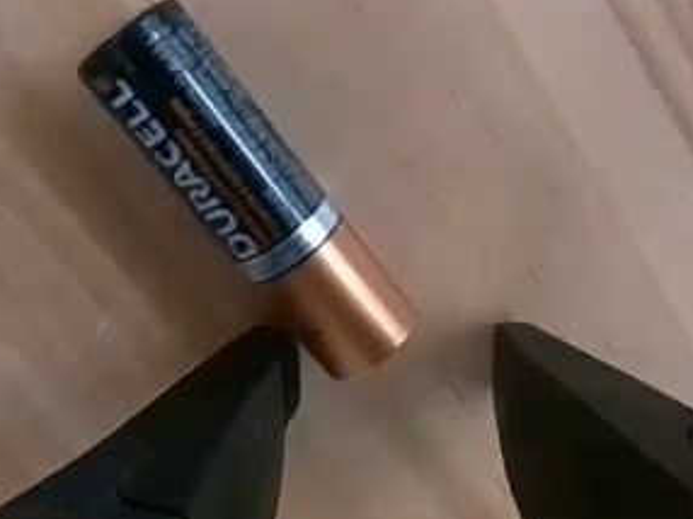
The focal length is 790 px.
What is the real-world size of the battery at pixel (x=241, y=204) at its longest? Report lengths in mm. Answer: About 49 mm, I think.
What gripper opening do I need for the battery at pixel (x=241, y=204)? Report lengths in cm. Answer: I'd say 1.3 cm.
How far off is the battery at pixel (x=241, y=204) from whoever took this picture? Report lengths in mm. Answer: The battery at pixel (x=241, y=204) sits about 89 mm away.
